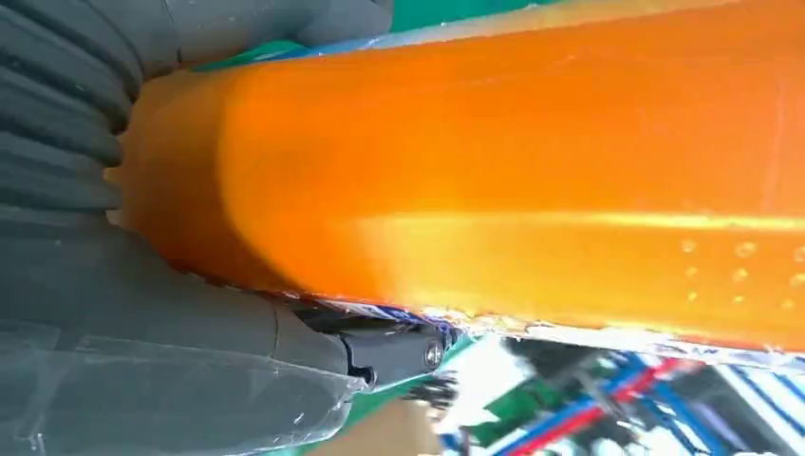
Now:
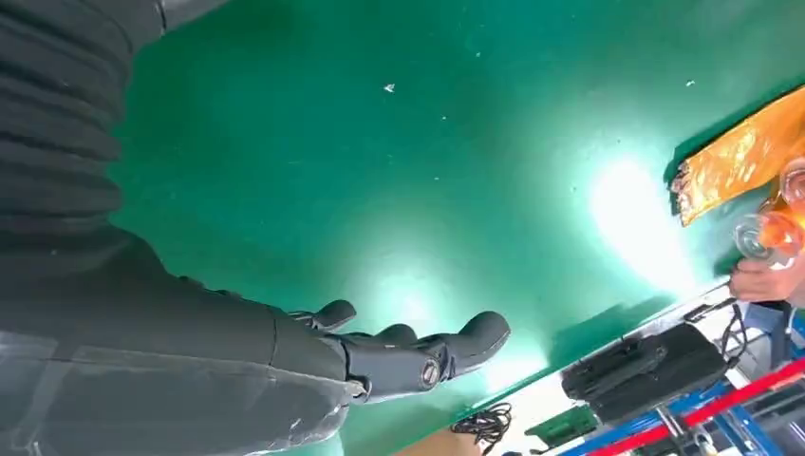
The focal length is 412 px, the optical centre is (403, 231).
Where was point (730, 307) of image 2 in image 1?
hidden
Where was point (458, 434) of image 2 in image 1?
[408, 402]
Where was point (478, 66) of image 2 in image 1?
out of view
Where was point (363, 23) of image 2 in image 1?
out of view
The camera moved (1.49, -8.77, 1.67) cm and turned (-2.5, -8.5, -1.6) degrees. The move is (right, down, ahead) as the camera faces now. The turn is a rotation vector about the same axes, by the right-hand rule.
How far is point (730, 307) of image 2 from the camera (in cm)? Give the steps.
In image 1: hidden, so can't triangulate
Depth by eye ≈ 84.1 cm
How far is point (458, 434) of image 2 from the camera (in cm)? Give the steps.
In image 1: (408, 402)
Lens distortion: small
Corrected for the turn = (408, 402) rotated by (2.5, 8.5, 1.6) degrees = (465, 384)
Disparity in y = 384 - 434 = -50 px
Pixels from centre = 384 - 231 = 153 px
Depth = (focal length * move down - pixels from centre * move ahead) / disparity = (412 * (-8.77) - 153 * 1.67) / (-50) = (-3613.24 - 255.51) / (-50) = -3868.75 / (-50) = 77.4 cm
